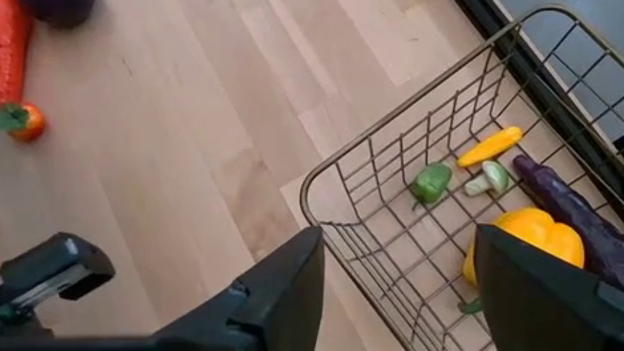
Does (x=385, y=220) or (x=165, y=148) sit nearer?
(x=385, y=220)

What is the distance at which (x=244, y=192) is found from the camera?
39.5cm

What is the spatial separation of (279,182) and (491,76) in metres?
0.22

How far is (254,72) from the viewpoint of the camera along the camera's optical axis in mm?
428

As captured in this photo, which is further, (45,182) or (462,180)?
(45,182)

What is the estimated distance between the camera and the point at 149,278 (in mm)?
385

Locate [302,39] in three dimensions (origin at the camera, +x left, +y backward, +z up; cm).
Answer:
(0.9, -43.2, 13.5)

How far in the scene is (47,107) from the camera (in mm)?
447

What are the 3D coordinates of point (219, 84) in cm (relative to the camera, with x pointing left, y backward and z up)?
(8.9, -42.9, 8.8)

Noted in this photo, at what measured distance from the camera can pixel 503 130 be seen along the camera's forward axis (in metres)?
0.36

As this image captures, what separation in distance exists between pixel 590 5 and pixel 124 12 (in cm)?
140.2

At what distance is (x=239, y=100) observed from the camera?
1.382 ft

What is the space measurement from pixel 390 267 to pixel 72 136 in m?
0.33

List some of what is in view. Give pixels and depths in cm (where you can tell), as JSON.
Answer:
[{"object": "silver wire basket", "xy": [567, 189]}, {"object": "yellow pepper", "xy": [534, 241]}, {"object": "purple eggplant", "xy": [588, 235], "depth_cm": 30.7}]

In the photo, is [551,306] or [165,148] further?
[165,148]

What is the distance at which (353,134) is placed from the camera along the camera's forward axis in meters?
0.40

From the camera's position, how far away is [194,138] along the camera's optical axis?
416 mm

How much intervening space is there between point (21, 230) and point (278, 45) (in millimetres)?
291
